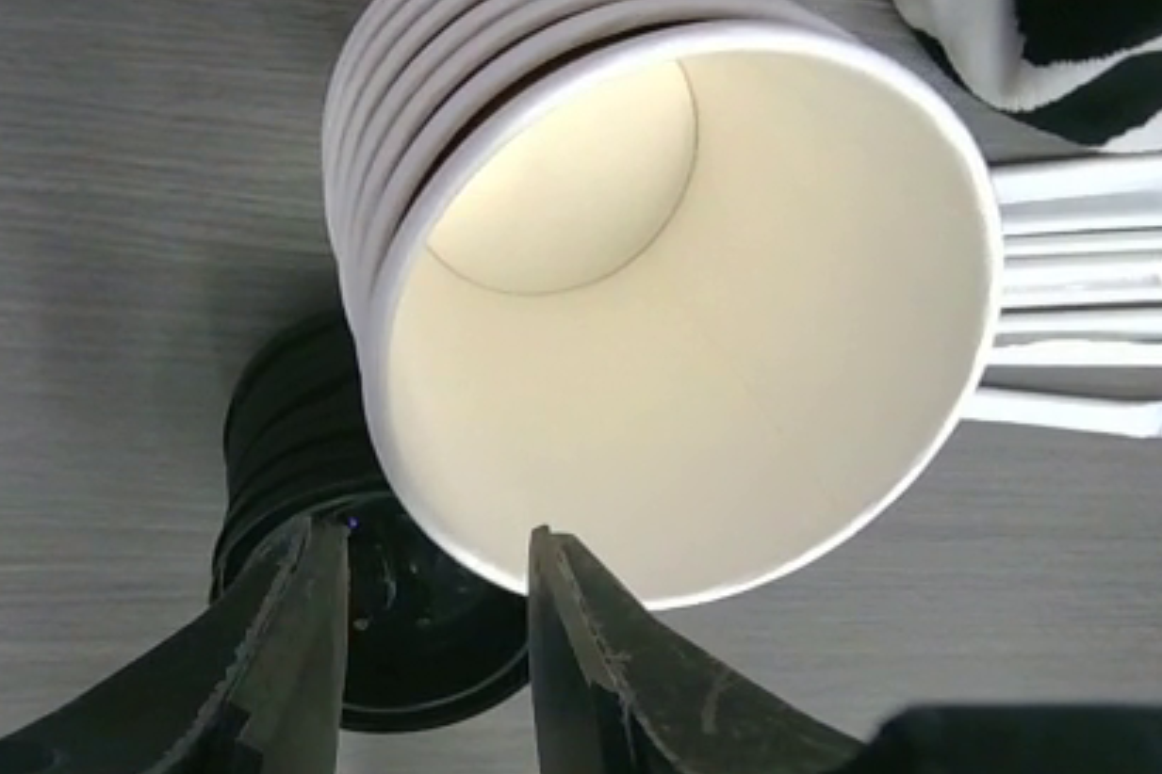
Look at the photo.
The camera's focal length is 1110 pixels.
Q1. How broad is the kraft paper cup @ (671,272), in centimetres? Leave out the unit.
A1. 9.8

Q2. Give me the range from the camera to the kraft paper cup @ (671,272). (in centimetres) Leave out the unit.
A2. 26.4

